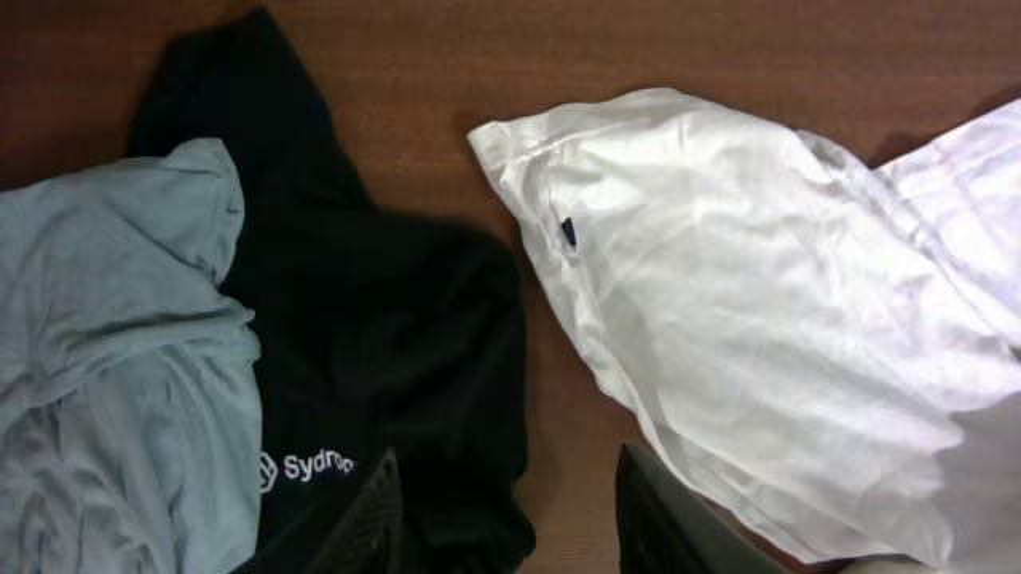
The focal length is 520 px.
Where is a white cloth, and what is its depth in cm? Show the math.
Location: (809, 369)
Edge pixels: (642, 425), (897, 232)
Apparent size = √((897 − 642)² + (425 − 232)²) = 320 px
Actual size ≈ 18.5 cm
Distance = focal length × actual size ÷ apparent size = 520 × 18.5 ÷ 320 = 30.1 cm
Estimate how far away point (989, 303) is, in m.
0.306
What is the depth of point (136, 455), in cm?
24.9
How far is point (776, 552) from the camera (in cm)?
30.9
